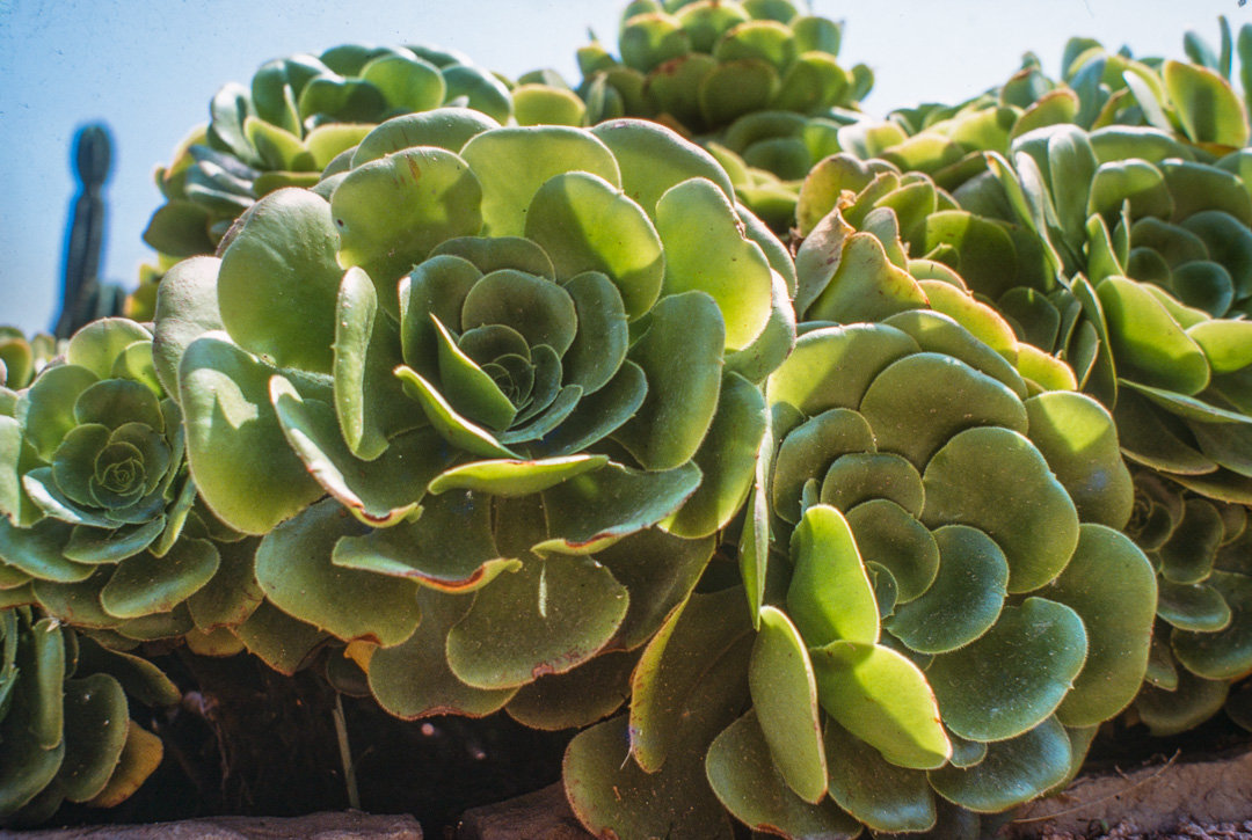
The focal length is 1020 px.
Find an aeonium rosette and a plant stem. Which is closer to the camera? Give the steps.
Aeonium rosette: pixel (478, 379), depth ≈ 30.3 cm
Plant stem: pixel (346, 756), depth ≈ 43.8 cm
Depths: 30.3 < 43.8
Closer: aeonium rosette
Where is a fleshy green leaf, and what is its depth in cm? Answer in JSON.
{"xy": [1108, 621], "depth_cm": 35.8}
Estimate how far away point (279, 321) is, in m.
0.324
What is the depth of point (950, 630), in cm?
34.0
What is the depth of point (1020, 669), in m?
0.339
